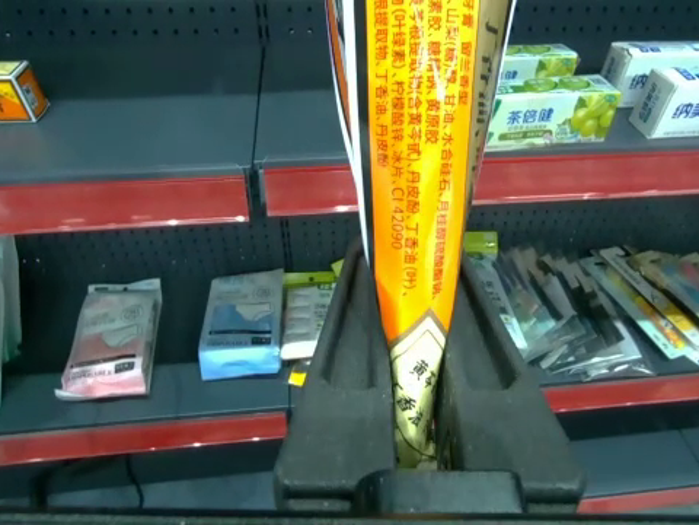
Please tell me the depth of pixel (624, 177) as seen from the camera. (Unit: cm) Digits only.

43.9

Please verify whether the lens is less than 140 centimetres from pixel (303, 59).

yep

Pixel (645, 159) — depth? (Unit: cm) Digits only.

43.6

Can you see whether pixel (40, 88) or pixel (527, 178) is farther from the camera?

pixel (40, 88)

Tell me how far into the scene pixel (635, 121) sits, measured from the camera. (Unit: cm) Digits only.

46.7

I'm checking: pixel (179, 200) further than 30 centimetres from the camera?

yep

